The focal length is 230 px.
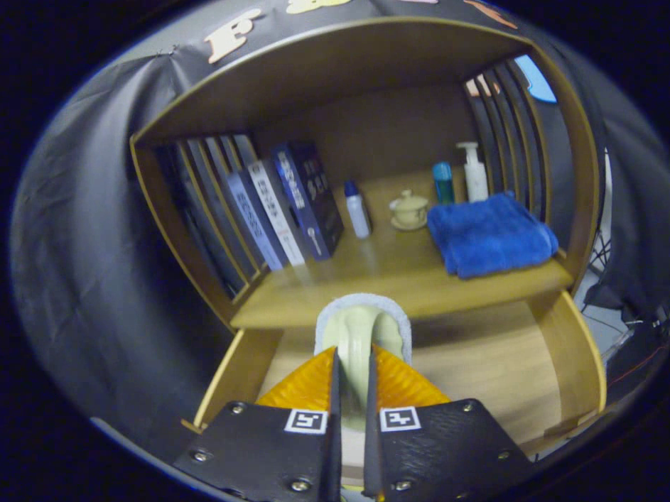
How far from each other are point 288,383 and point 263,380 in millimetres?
345

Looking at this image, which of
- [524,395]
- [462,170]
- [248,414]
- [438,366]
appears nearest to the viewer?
[248,414]

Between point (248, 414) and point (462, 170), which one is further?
point (462, 170)

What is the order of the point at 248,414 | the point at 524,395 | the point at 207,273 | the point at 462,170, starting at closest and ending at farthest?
the point at 248,414
the point at 524,395
the point at 207,273
the point at 462,170

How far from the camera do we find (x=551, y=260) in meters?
0.232

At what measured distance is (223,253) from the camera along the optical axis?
0.716 m

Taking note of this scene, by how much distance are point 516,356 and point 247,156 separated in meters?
0.731

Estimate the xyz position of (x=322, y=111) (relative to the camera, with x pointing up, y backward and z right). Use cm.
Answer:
(36.9, -44.6, -3.6)

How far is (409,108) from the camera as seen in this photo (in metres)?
0.405

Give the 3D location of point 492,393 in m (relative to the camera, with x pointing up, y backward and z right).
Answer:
(-0.225, -0.205, 0.213)

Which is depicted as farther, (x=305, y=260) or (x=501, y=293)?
(x=305, y=260)

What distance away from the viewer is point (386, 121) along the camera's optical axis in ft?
1.426

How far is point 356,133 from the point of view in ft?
1.518

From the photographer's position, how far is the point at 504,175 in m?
0.343

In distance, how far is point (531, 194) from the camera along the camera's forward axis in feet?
0.870

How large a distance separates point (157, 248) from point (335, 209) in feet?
1.773

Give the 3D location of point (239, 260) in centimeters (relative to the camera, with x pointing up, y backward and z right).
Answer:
(-2.0, -41.7, -18.1)

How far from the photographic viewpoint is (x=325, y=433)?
2.01 inches

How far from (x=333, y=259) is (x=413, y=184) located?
0.274 m

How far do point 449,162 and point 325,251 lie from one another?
0.363 metres

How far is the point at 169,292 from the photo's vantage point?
0.561 metres

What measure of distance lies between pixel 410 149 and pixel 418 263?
30.9 centimetres

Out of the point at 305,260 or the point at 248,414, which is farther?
the point at 305,260
